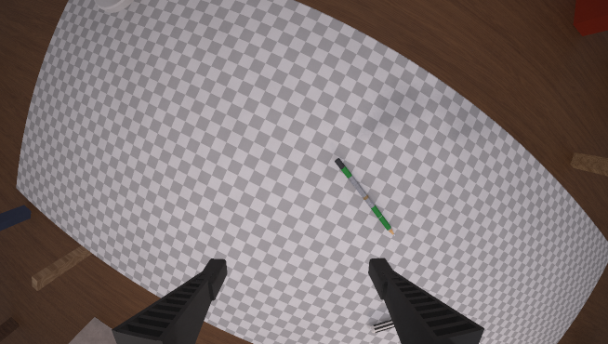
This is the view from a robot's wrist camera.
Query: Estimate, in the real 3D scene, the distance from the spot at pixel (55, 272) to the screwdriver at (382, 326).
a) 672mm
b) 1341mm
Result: b
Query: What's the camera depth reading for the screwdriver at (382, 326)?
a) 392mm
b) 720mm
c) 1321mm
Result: a
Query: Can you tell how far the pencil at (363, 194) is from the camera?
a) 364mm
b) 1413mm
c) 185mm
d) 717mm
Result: a
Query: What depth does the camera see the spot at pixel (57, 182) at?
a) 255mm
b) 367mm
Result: b
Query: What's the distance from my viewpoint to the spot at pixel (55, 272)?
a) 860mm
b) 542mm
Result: a
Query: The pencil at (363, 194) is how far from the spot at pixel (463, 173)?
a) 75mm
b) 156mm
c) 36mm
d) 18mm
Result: b
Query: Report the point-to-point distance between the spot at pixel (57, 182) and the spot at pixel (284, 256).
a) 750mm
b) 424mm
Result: b
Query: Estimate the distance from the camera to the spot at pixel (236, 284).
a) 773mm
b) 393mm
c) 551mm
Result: b
